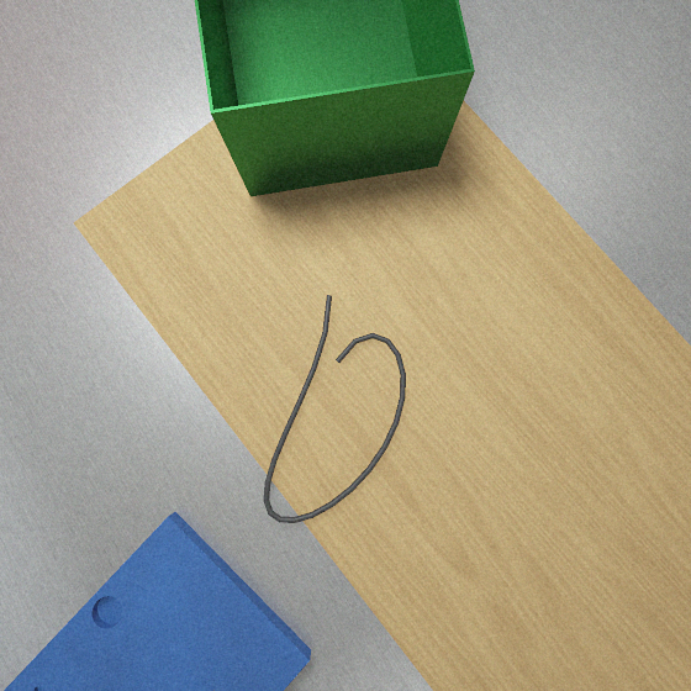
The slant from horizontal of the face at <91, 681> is 0°.
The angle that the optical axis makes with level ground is 83°.
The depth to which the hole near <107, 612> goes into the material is 0.7 centimeters.
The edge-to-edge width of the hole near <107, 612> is 2.3 centimeters.
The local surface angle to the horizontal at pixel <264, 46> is 0°.
